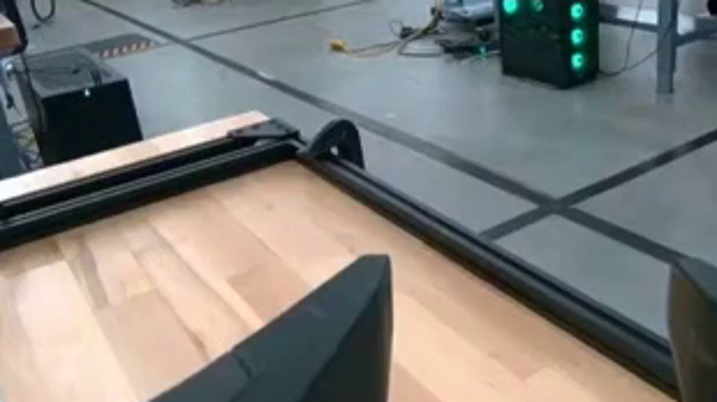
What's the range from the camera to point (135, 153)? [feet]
2.8 ft
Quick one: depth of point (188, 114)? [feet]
12.7 ft
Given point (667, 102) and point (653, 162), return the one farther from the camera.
point (667, 102)
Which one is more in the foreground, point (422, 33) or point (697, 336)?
point (697, 336)
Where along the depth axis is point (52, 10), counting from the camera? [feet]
18.0 ft
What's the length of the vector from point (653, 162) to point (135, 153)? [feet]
8.0 ft
